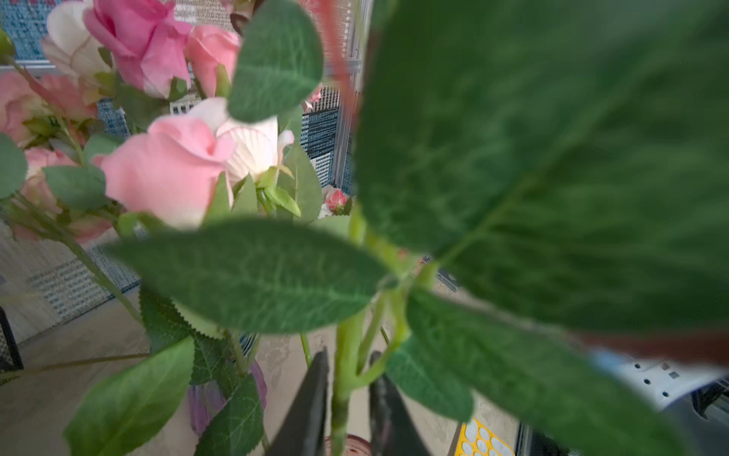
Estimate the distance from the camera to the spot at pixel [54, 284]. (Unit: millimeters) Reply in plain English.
440 mm or so.

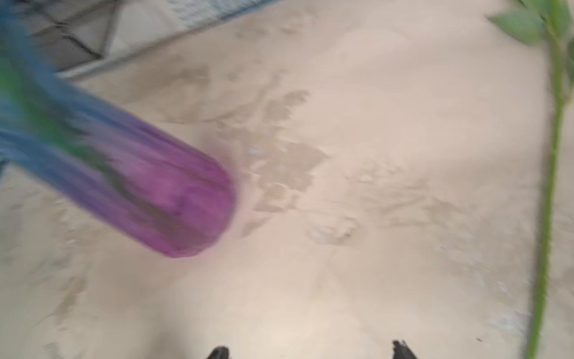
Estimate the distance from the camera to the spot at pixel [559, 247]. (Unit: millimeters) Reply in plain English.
195 mm or so.

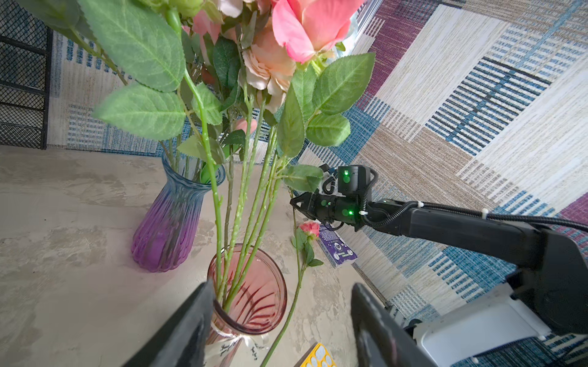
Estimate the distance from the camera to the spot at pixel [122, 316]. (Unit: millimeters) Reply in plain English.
323 mm or so.

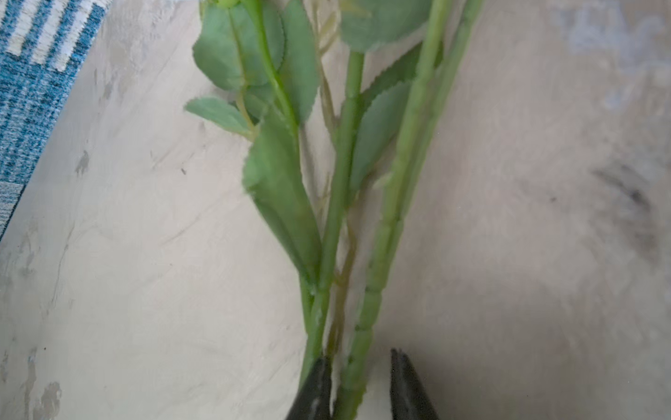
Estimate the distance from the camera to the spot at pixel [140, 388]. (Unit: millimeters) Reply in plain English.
186 mm or so.

